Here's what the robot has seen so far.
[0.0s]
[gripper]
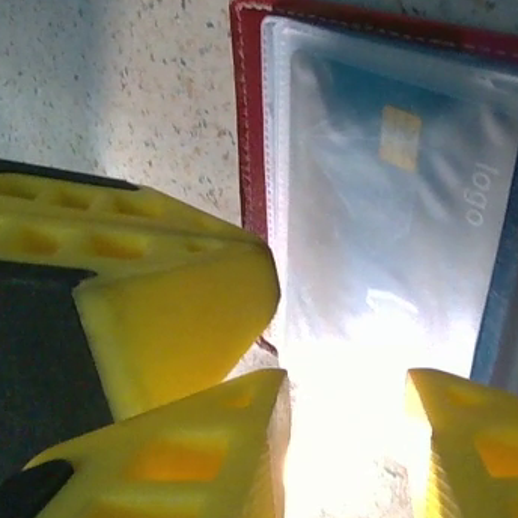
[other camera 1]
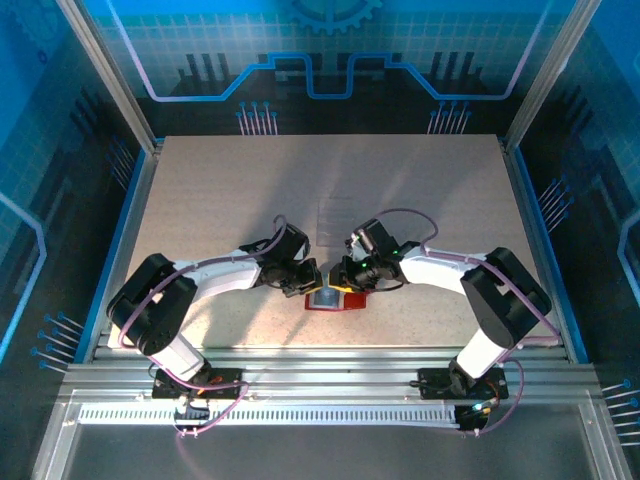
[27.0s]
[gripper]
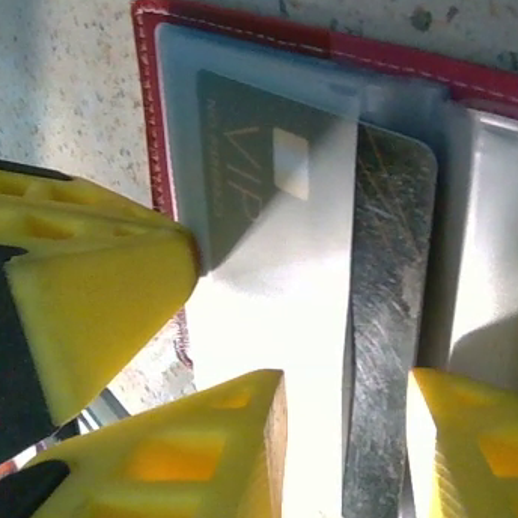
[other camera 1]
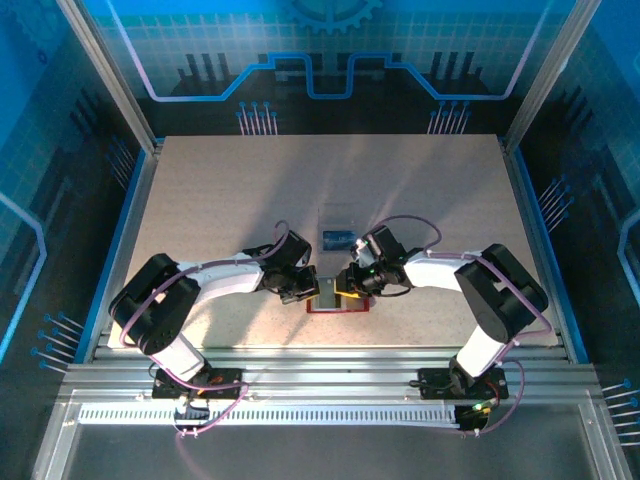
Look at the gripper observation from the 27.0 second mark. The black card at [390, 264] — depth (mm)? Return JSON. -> {"result_mm": 89}
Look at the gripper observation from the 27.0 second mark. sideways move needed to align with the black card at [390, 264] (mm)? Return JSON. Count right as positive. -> {"right_mm": 7}
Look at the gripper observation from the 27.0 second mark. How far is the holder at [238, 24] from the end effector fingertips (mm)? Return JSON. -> {"result_mm": 70}
